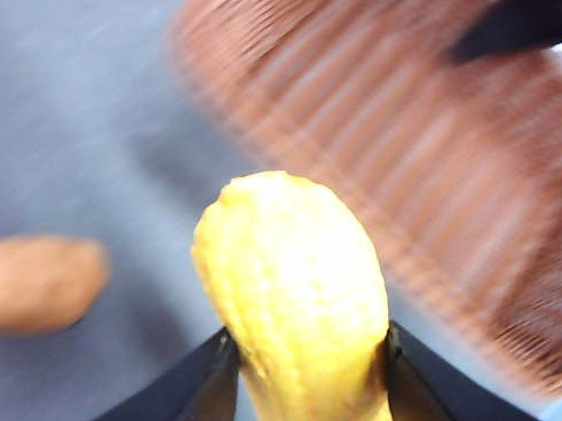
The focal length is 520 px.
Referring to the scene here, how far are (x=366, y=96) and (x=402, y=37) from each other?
57mm

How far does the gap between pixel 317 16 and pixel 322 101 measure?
6.9 cm

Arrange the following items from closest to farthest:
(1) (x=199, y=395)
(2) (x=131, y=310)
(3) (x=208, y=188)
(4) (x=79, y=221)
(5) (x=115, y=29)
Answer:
(1) (x=199, y=395) → (2) (x=131, y=310) → (4) (x=79, y=221) → (3) (x=208, y=188) → (5) (x=115, y=29)

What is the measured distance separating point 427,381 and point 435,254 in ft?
1.02

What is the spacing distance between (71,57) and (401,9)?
12.72 inches

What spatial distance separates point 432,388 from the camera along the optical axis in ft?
0.34

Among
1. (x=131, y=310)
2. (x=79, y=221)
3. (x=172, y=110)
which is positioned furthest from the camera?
(x=172, y=110)

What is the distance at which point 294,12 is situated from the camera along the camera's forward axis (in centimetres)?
41.6

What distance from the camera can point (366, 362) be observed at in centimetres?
12.0

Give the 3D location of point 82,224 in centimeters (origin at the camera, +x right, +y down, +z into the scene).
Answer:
(-15.6, 1.2, 42.2)

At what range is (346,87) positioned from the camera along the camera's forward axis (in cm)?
43.0

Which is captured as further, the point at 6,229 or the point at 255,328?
the point at 6,229

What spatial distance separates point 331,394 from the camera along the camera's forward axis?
0.12m

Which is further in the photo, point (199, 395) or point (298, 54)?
point (298, 54)

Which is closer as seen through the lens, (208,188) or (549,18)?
(549,18)

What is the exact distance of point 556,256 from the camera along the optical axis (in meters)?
0.39

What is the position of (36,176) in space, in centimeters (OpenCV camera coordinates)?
(-19.8, -2.7, 43.9)

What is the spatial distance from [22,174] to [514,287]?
40.3 cm

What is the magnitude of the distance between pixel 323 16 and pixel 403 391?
0.38 m

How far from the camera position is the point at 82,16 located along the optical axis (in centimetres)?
57.7

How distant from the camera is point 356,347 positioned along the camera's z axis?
0.12 meters

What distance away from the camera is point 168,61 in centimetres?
57.1

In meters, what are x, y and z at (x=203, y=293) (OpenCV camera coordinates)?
(-0.061, 0.066, 0.411)
